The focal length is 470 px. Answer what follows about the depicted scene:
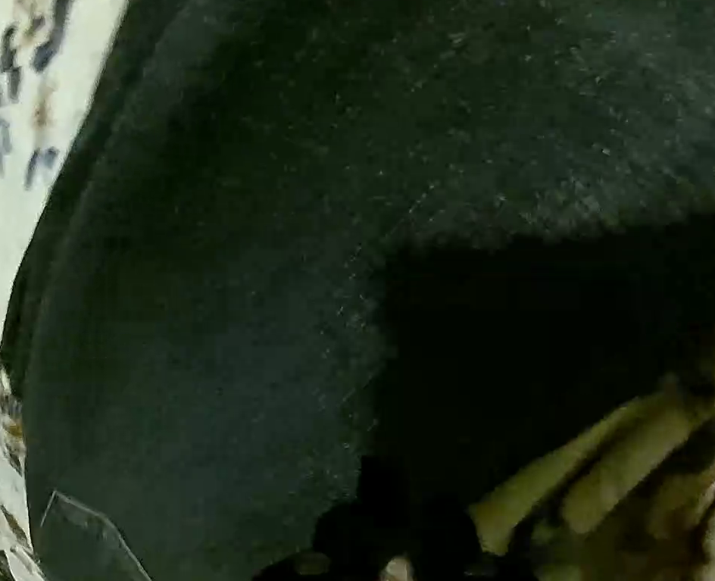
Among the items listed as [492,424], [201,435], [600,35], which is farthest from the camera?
[201,435]

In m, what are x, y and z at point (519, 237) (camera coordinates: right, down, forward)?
(0.041, -0.014, 0.113)

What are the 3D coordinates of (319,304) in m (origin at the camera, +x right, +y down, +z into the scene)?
(-0.012, 0.004, 0.141)

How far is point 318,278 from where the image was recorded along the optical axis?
0.457ft

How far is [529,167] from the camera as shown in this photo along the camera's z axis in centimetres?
10.8

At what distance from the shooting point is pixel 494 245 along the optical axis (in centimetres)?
11.6

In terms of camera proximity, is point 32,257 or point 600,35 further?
point 32,257

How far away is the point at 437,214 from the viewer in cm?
12.1

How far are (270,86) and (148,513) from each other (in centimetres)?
21.3

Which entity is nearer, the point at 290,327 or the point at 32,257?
the point at 290,327

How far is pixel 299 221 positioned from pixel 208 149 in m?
0.042

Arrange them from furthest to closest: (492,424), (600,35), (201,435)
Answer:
(201,435) → (492,424) → (600,35)

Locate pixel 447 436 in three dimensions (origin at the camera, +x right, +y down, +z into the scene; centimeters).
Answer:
(2.6, 4.3, 13.2)

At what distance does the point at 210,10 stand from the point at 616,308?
150 mm

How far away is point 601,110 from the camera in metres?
0.098

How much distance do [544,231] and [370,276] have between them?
1.95 inches

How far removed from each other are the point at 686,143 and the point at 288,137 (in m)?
0.109

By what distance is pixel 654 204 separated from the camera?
0.098m

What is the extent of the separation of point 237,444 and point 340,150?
0.370 ft

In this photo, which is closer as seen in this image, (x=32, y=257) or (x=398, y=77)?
(x=398, y=77)

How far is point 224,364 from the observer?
16.1cm

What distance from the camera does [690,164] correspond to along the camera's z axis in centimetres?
9.2

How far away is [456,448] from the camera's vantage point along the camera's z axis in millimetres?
131
